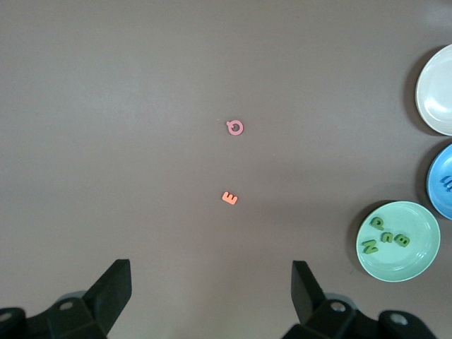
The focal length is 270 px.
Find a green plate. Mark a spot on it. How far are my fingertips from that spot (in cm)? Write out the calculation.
Where the fingertips would meet: at (211, 276), depth ≈ 16.4 cm
Green plate: at (413, 265), depth ≈ 66.1 cm
Ahead = object depth - fingertip depth = 66.1 - 16.4 = 49.7 cm
Right of the fingertips ≈ 46.2 cm
Down from the fingertips ≈ 16.4 cm
Total distance = √(ahead² + right² + down²) = √(49.7² + 46.2² + 16.4²) = 69.8 cm
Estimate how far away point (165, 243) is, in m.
0.650
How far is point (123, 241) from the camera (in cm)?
64.7
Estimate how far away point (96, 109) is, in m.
0.600
